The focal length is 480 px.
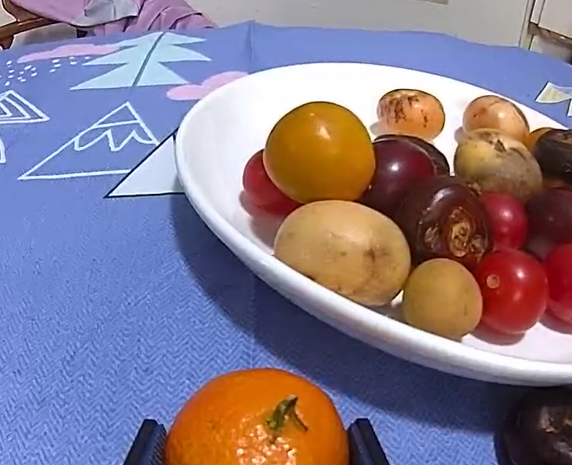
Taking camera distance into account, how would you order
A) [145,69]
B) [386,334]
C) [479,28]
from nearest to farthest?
[386,334] < [145,69] < [479,28]

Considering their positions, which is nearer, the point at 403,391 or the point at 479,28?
the point at 403,391

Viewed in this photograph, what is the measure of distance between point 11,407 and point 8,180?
151 mm

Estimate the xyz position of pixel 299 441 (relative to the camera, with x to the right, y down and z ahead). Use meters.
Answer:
(0.003, 0.045, 0.097)

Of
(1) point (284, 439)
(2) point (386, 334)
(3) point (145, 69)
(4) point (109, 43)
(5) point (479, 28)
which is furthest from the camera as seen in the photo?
(5) point (479, 28)

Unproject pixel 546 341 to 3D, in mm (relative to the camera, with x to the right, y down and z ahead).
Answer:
(101, 38, 163)

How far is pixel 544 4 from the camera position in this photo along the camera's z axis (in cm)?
122.2

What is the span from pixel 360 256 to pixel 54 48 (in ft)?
1.366

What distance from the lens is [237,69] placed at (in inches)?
14.14

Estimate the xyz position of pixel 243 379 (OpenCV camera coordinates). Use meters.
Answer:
(-0.010, 0.035, 0.110)

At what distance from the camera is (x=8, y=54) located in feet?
1.325

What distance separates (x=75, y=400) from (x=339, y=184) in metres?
0.111

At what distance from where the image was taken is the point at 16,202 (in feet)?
0.716

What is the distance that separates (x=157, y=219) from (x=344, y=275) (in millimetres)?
104

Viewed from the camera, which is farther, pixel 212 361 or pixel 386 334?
pixel 212 361

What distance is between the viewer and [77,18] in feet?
2.831

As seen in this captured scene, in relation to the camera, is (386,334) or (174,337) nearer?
(386,334)

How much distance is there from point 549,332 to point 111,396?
0.538 ft

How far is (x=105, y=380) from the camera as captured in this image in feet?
0.469

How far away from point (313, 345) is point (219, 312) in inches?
1.42

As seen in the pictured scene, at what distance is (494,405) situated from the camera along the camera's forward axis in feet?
0.487

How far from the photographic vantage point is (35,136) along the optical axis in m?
0.274

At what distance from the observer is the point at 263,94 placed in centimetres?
26.9
